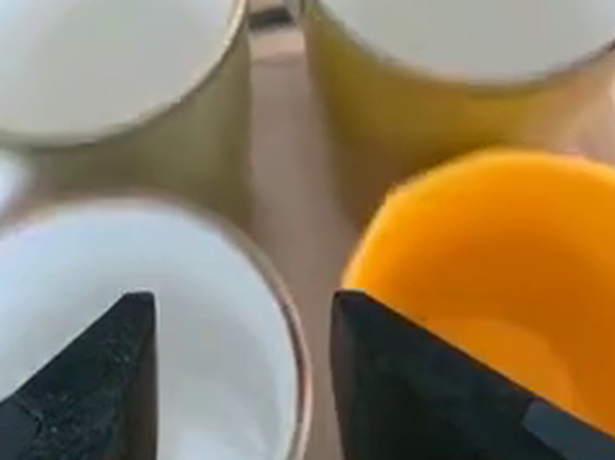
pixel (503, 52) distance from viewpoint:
8 inches.
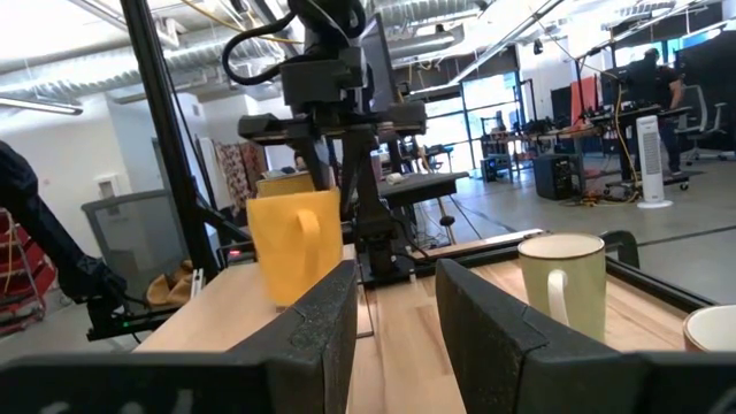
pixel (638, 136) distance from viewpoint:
145 inches.
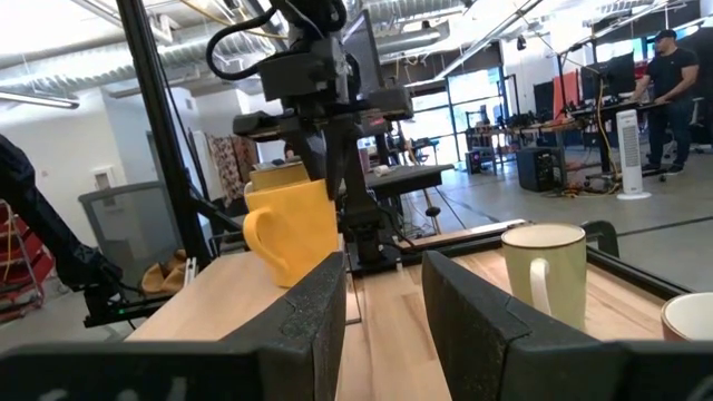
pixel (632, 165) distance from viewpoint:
146 inches.
